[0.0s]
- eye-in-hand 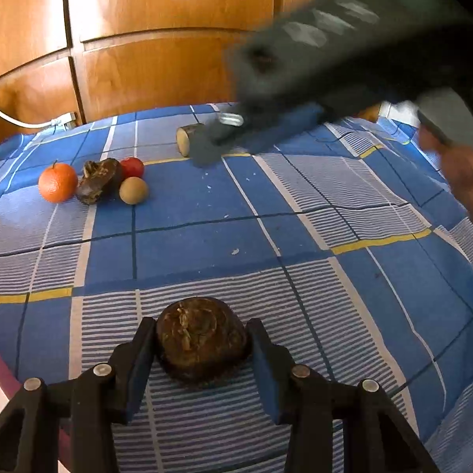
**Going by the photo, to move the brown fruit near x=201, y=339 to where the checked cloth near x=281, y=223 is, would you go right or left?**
right

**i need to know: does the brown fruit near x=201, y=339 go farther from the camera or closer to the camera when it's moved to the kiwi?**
farther

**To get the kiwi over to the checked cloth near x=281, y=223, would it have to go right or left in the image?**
right

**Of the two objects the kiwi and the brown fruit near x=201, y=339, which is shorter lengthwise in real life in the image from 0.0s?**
the kiwi

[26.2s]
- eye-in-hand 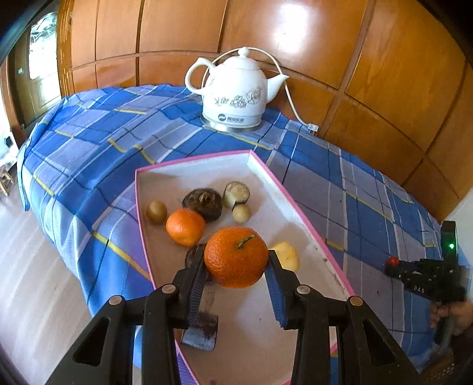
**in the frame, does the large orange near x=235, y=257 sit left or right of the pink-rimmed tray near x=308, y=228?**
left

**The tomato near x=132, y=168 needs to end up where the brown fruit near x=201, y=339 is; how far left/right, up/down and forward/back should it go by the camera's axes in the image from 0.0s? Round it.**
0.06 meters right, 0.12 meters down, 0.11 meters back

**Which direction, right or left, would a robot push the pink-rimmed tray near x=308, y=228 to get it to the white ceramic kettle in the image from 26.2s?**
left

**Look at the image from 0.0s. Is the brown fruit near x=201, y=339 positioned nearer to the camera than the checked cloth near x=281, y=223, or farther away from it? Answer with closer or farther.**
closer

